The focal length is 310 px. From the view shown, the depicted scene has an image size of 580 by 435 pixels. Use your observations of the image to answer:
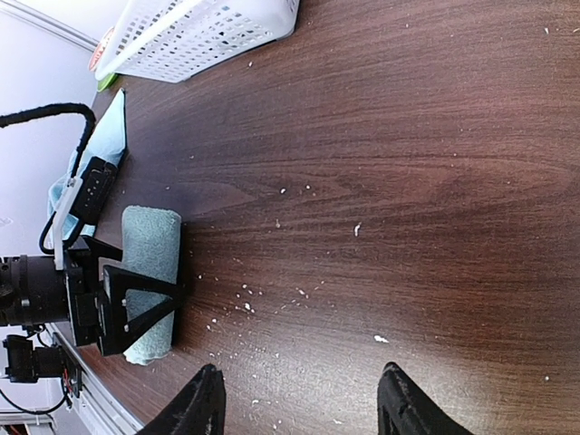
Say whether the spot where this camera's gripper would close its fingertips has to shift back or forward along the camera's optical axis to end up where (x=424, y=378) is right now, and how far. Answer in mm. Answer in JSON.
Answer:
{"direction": "forward", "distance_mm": 54}

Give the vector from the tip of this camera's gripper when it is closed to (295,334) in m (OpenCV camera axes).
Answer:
(-0.001, 0.026, 0.105)

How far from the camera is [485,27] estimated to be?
15.9 centimetres

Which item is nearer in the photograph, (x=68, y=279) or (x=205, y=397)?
(x=205, y=397)

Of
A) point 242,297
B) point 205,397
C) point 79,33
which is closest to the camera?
point 205,397

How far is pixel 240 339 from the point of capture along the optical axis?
0.730ft

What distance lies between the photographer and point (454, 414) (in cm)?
13.0

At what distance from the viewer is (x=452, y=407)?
0.132m

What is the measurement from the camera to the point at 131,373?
30.3 centimetres

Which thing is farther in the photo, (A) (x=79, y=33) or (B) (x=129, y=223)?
(A) (x=79, y=33)

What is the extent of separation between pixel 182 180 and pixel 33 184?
0.583m

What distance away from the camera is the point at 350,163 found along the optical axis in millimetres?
200

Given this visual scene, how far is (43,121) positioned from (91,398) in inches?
25.61

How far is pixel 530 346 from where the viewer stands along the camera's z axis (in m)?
0.117

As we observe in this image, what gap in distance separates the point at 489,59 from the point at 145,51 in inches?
11.13

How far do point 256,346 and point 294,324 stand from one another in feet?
0.127

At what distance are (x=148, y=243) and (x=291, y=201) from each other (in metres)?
0.133

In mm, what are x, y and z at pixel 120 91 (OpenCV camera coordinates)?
(-337, -239, 496)

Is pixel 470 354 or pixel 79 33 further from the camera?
pixel 79 33

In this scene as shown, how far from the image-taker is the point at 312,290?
198 mm

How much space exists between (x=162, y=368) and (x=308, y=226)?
0.219 m

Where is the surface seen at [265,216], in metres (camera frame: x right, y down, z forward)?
(-0.022, 0.000, 0.231)

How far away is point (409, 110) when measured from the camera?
0.602ft

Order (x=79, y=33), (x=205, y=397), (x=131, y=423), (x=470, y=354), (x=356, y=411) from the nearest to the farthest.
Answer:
1. (x=205, y=397)
2. (x=470, y=354)
3. (x=356, y=411)
4. (x=131, y=423)
5. (x=79, y=33)

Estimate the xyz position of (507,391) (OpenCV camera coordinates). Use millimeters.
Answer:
(113, 94, 118)

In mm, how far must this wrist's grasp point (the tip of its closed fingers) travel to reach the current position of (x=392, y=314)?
91

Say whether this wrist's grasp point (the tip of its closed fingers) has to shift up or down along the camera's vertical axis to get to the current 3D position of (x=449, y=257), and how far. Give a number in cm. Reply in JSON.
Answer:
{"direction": "up", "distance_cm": 3.1}
